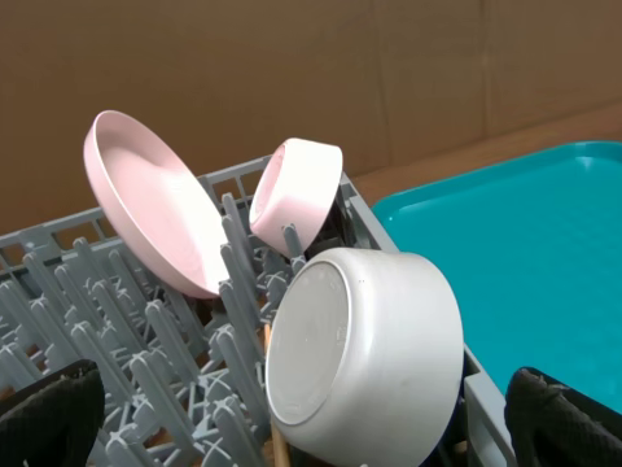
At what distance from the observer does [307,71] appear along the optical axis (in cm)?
54.4

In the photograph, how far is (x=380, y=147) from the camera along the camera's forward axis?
608 mm

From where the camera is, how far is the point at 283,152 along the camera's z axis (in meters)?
0.40

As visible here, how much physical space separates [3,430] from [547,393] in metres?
0.10

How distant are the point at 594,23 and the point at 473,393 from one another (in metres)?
0.62

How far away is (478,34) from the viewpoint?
0.55 m

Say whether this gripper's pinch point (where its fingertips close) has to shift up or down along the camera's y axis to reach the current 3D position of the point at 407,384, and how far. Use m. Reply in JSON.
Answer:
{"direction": "down", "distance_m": 0.027}

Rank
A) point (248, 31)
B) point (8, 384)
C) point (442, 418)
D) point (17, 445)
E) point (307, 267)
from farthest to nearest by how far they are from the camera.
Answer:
1. point (248, 31)
2. point (8, 384)
3. point (307, 267)
4. point (442, 418)
5. point (17, 445)

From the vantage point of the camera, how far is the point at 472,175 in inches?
19.69

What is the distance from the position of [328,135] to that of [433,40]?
0.18 meters

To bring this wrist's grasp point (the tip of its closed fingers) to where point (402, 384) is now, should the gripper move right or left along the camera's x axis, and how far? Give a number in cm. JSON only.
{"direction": "right", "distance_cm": 3.9}

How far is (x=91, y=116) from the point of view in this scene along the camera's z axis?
0.54 metres

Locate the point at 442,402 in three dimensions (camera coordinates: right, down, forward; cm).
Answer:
(5.3, 6.9, 17.0)

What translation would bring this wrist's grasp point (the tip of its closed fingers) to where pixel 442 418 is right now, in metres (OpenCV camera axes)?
(0.055, 0.041, 0.075)

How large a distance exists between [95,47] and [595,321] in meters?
0.58

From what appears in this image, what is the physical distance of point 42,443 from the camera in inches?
2.91

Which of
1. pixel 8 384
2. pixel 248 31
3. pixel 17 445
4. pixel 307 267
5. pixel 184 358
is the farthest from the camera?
pixel 248 31

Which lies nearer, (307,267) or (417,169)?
(307,267)

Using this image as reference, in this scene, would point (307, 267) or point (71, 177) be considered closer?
point (307, 267)

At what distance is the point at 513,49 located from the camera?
0.57 meters

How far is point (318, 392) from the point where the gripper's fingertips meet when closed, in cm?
9.2

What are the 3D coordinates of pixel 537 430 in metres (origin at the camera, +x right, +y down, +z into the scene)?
(0.046, 0.040, 0.084)

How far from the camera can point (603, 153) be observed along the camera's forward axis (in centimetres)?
48.1

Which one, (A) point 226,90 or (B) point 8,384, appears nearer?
(B) point 8,384

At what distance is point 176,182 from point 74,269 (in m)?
0.13

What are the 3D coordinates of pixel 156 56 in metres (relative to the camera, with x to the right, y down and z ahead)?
(-0.190, -0.217, 0.513)

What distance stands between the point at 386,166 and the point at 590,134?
0.876ft
